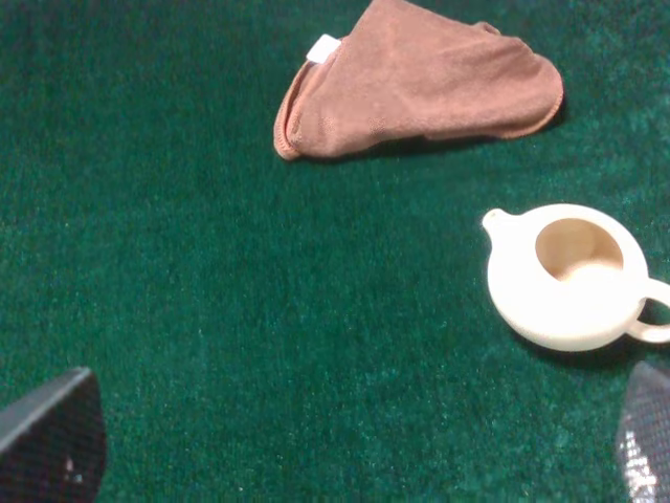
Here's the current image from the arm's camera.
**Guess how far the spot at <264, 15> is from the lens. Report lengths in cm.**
about 55.9cm

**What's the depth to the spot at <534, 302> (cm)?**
about 34.8cm

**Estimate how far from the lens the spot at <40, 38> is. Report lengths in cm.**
about 55.1cm

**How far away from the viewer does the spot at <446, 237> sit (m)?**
about 0.431m

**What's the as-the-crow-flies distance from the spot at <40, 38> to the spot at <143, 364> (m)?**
about 0.329m

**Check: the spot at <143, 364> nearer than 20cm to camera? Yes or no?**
no

